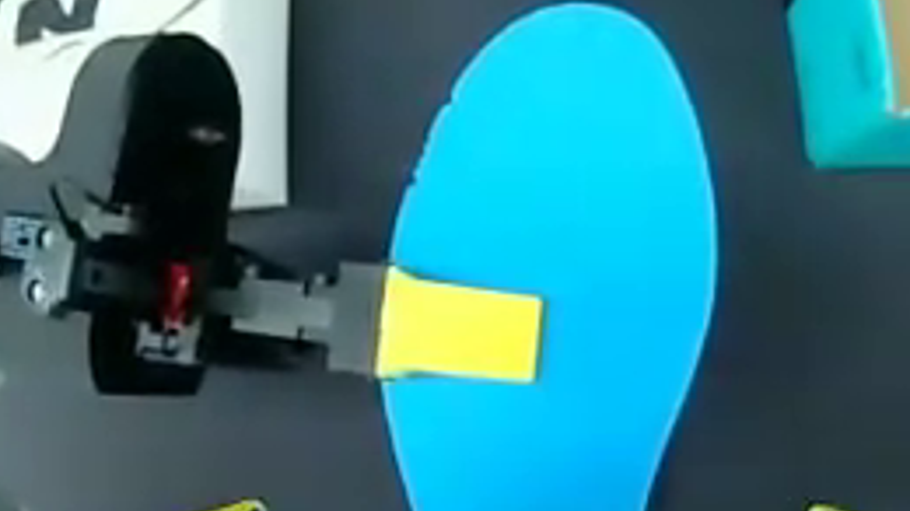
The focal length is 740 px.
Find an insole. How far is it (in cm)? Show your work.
Pixel: (561, 187)
Endpoints: (388, 384), (671, 431)
Size in pixels = sqrt((671 - 388)^2 + (431 - 384)^2) = 287 px
True size: about 7.6 cm
Distance from the camera = focal length * true size / size in pixels = 740 * 7.6 / 287 = 19.6 cm
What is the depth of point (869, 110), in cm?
41.8
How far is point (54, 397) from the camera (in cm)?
55.0
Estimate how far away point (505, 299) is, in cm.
18.8
